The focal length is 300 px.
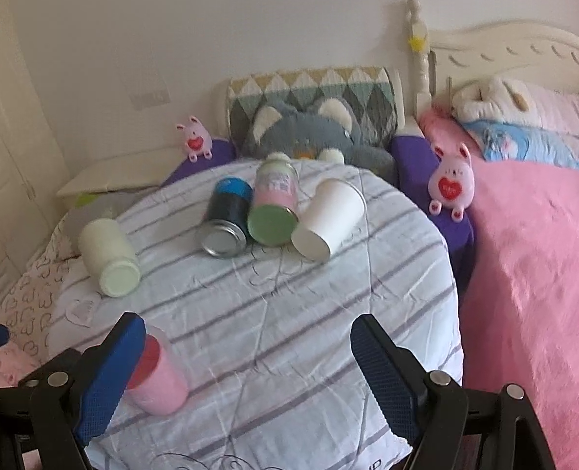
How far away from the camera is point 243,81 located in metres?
1.139

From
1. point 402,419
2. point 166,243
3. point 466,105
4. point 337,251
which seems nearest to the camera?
point 402,419

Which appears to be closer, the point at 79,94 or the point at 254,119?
the point at 254,119

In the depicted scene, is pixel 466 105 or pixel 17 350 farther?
pixel 466 105

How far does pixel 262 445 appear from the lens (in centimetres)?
19.7

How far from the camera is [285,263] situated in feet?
1.201

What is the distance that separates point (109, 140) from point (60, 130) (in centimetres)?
46.6

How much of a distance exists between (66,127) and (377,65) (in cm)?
188.5

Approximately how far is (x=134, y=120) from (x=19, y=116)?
0.881 metres

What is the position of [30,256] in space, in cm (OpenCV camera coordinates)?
(-167.4, 14.3, 142.6)

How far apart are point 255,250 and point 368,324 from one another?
11.70 inches

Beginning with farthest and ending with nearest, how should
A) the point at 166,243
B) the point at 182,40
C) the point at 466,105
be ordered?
1. the point at 182,40
2. the point at 466,105
3. the point at 166,243

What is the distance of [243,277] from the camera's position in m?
0.355

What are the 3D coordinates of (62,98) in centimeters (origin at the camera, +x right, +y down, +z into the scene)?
(-140.7, -89.4, 136.8)

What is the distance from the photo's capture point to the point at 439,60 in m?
0.972

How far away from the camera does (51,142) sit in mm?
1543

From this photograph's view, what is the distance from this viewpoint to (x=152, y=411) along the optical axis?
210 mm

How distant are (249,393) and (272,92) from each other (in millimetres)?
1097

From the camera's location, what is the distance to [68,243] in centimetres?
112.2

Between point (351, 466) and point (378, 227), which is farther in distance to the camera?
point (378, 227)

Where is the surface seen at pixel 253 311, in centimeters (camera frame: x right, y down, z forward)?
(-3.7, 8.2, 31.3)

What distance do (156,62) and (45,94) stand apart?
0.960m

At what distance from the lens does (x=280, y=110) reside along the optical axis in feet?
3.354
